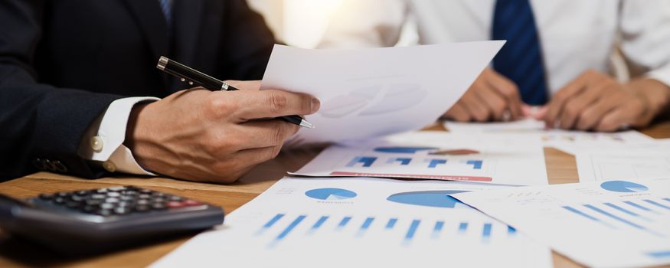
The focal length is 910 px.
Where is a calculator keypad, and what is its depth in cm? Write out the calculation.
Position in the image: (118, 201)
Endpoints: (38, 197), (204, 204)
Apparent size = sqrt((204 - 38)**2 + (204 - 197)**2) = 166 px
True size ~ 10.6 cm
Distance = focal length * true size / apparent size = 910 * 10.6 / 166 = 58.1 cm
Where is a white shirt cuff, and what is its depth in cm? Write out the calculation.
Position in the image: (112, 138)
Endpoints: (106, 169), (120, 99)
Apparent size = sqrt((120 - 106)**2 + (169 - 99)**2) = 71 px
True size ~ 5.9 cm
Distance = focal length * true size / apparent size = 910 * 5.9 / 71 = 75.6 cm
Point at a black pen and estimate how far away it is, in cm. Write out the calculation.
Position in the image: (213, 83)
Endpoints: (159, 62), (312, 126)
Apparent size = sqrt((312 - 159)**2 + (126 - 62)**2) = 166 px
True size ~ 13.4 cm
Distance = focal length * true size / apparent size = 910 * 13.4 / 166 = 73.5 cm
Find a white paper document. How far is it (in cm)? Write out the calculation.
Position in the image: (437, 159)
Endpoints: (290, 173), (543, 159)
Apparent size = sqrt((543 - 290)**2 + (173 - 159)**2) = 253 px
True size ~ 23.0 cm
Distance = focal length * true size / apparent size = 910 * 23.0 / 253 = 82.7 cm
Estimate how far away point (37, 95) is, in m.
0.77
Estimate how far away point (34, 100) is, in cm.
76.8
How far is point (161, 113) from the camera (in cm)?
74.4
